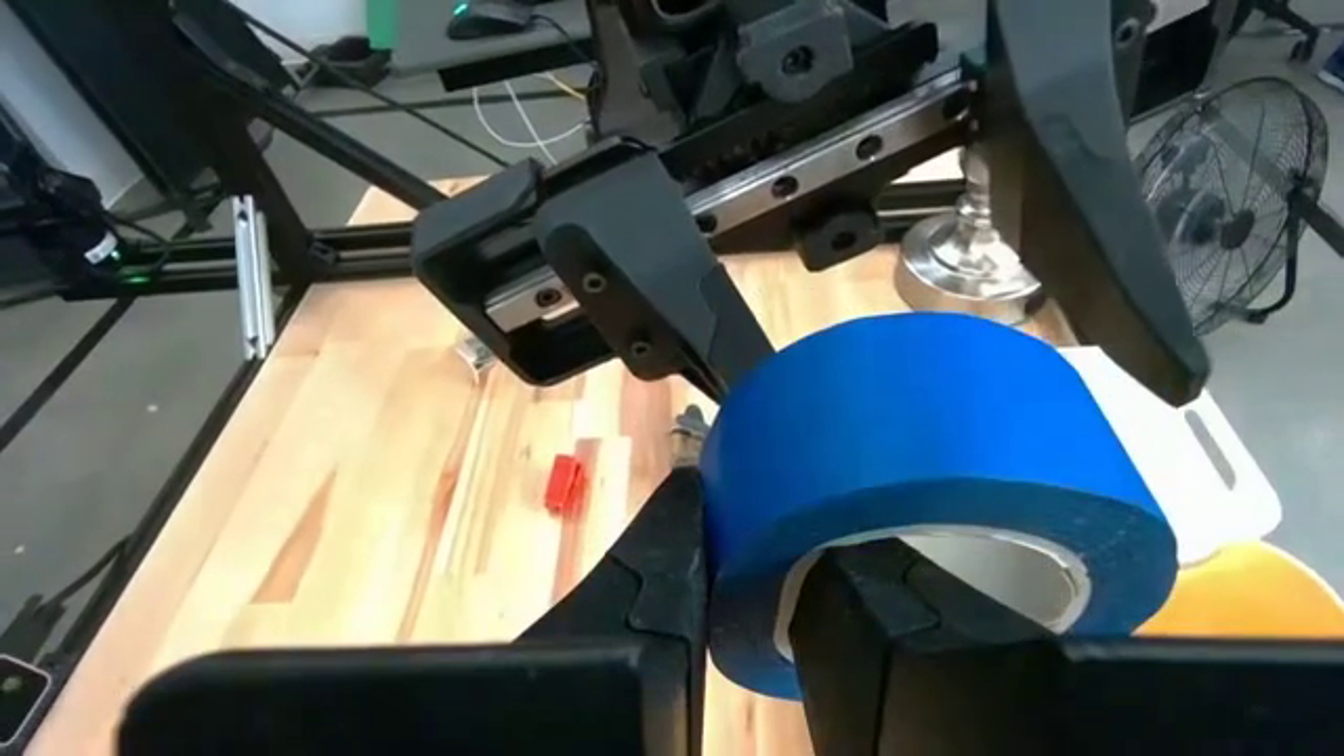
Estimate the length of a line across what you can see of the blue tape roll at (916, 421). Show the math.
Real span ≈ 4.8 cm
Edges: (709, 530), (1121, 451)
Span in pixels = √((1121 - 709)² + (530 - 451)²) = 420 px
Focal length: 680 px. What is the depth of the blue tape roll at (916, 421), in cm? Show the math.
Depth = focal length · real span / span in pixels = 680 · 4.8 / 420 = 7.8 cm
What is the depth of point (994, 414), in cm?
7.2
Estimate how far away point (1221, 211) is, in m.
1.434
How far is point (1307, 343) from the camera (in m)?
1.646
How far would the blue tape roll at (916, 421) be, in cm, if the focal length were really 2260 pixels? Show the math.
Depth = focal length · real span / span in pixels = 2260 · 4.8 / 420 = 25.8 cm
